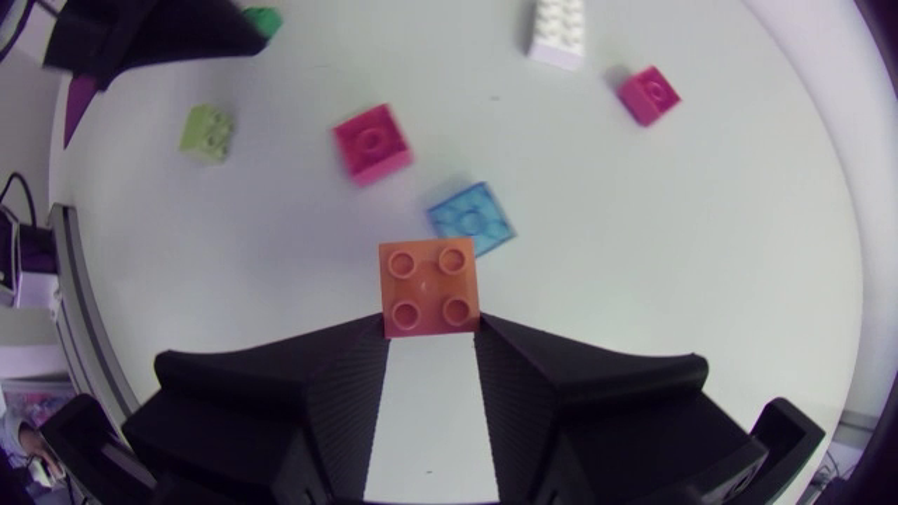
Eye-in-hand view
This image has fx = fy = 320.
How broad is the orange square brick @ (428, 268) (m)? My estimate is 0.031m.
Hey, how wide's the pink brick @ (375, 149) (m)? I'd estimate 0.031m.
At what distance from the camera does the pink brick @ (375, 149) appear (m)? About 0.152m from the camera.
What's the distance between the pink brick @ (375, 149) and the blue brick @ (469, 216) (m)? Best guess: 0.057m.
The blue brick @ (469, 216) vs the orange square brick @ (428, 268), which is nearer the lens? Should be the orange square brick.
